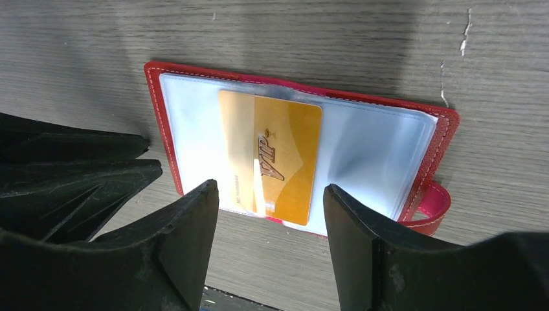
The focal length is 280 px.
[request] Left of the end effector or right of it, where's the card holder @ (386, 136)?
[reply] Right, that's it.
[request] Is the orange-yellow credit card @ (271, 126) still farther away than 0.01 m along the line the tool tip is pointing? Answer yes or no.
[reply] yes
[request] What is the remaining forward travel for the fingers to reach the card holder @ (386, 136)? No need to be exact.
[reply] It's 1 cm.
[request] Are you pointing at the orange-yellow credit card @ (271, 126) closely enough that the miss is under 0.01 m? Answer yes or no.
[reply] no
